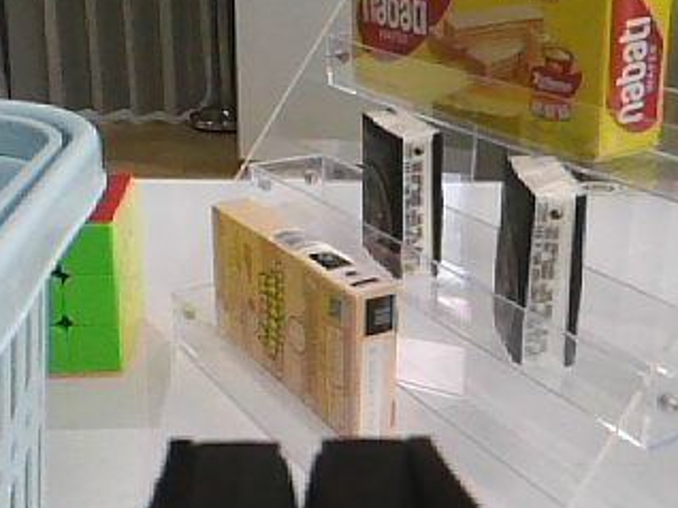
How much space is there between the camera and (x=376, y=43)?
0.58m

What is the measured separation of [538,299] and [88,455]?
231 millimetres

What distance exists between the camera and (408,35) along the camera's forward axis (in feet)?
1.81

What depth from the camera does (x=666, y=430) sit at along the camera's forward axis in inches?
15.09

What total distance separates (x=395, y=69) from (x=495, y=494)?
0.752 ft

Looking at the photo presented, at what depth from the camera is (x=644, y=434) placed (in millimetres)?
379

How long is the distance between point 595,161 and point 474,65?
84mm

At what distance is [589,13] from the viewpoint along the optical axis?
44.4 cm

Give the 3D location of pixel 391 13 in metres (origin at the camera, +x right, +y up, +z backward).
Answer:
(0.028, 0.128, -0.562)

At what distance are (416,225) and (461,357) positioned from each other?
0.13m

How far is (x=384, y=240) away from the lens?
523 millimetres

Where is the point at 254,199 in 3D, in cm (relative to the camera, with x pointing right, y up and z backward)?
(-4.8, 3.1, -59.7)

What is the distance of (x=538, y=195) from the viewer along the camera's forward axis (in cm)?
41.0

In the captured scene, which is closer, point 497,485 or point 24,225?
point 24,225

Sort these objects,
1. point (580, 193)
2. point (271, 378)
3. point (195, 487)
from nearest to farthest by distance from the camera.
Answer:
point (195, 487) < point (580, 193) < point (271, 378)

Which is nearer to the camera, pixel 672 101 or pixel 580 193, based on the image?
pixel 580 193

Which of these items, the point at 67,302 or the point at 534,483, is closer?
the point at 534,483

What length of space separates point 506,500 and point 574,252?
0.413 ft

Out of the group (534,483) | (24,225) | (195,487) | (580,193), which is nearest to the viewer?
(195,487)

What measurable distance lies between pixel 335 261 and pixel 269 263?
0.05 metres

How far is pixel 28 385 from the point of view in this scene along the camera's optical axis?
351 mm

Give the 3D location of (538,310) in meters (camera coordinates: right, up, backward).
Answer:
(0.080, -0.023, -0.427)

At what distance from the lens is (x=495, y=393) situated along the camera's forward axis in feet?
1.87
